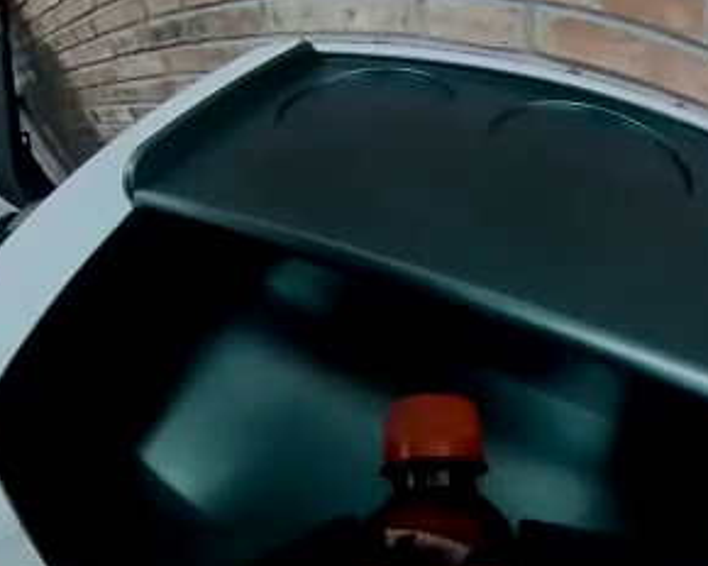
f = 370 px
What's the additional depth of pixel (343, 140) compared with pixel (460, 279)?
0.049 meters
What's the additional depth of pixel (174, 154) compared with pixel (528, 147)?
0.028 meters
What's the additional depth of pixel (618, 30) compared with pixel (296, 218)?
0.156 meters
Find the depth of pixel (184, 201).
0.140 meters
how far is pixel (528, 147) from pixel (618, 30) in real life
0.314 meters
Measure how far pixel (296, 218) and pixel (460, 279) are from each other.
0.056 meters
